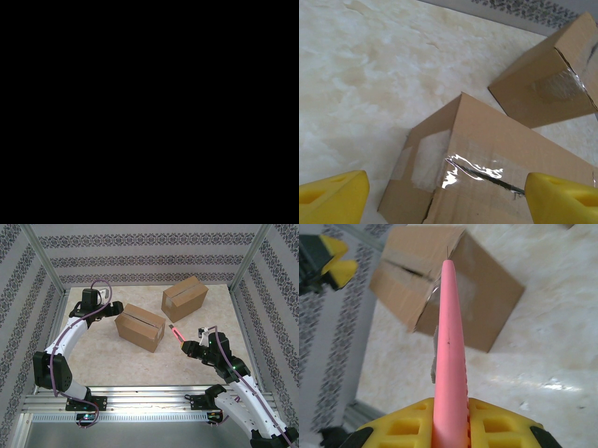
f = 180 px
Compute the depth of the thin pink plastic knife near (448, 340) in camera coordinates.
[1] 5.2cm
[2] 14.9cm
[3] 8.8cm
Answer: [3]
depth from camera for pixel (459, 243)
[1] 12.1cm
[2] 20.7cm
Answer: [2]
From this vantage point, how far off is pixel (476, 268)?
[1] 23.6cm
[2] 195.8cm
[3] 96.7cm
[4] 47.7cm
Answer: [1]
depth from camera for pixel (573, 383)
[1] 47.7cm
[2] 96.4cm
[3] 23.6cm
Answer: [3]
